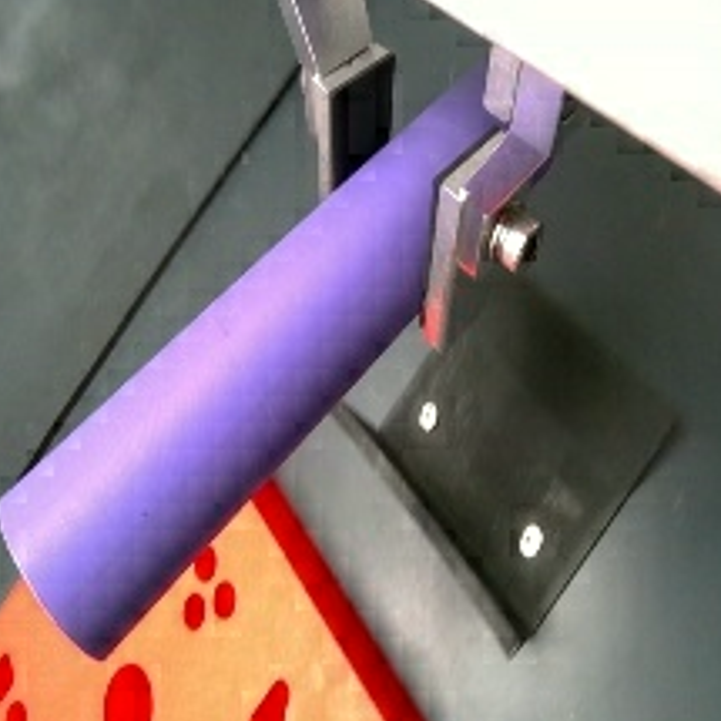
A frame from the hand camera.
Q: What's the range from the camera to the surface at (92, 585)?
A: The range from the camera to the surface at (92, 585) is 4.4 inches.
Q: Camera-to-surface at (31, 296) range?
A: The camera is separated from the surface at (31, 296) by 15.7 inches.
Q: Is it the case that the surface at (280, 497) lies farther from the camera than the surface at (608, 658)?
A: yes
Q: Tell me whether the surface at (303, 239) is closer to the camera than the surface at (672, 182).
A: yes
